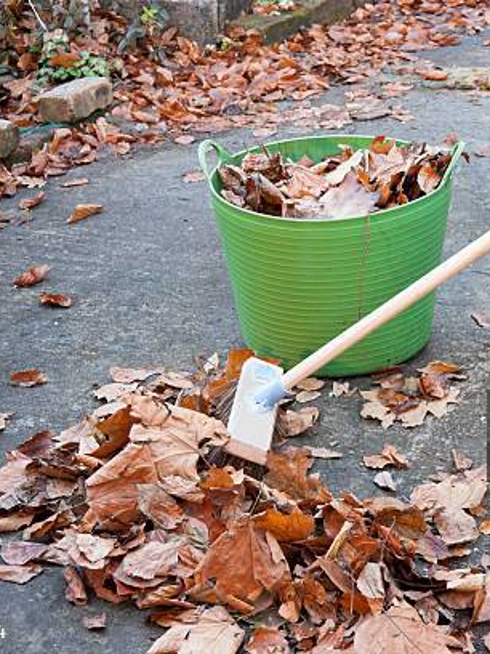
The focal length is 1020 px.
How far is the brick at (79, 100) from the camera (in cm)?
490.2
